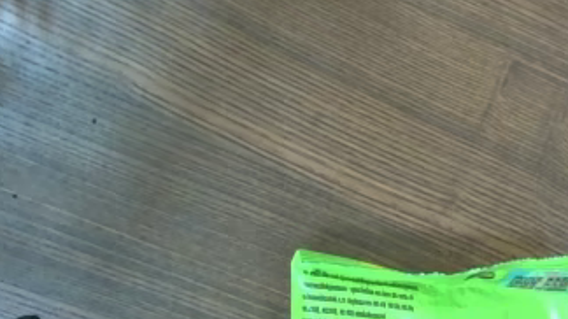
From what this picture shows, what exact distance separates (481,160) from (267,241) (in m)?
0.11

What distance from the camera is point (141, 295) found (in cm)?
25.3

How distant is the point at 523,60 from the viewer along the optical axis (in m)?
0.28

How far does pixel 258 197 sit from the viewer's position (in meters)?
0.26

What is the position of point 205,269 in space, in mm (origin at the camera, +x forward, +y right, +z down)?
(256, -33, 48)

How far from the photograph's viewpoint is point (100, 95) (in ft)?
0.85

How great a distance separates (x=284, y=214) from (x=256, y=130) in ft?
0.13

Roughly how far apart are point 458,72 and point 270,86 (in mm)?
93

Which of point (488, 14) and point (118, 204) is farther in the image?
point (488, 14)

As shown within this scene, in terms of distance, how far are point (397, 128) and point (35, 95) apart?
0.16 m

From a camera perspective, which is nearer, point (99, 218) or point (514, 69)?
point (99, 218)

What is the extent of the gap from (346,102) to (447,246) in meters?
0.08

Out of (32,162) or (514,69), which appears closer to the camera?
(32,162)

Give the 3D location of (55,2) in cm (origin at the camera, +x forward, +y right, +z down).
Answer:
(26.3, -10.1, -7.0)

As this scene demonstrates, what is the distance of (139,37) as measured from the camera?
26.4 cm

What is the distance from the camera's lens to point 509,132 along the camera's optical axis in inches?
10.82

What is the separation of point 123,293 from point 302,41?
138 millimetres

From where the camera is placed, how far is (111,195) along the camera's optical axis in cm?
25.6

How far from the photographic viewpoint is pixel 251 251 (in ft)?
0.85

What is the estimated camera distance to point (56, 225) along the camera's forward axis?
253mm

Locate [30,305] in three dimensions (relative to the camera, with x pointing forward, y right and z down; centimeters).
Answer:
(24.9, -10.4, 6.1)
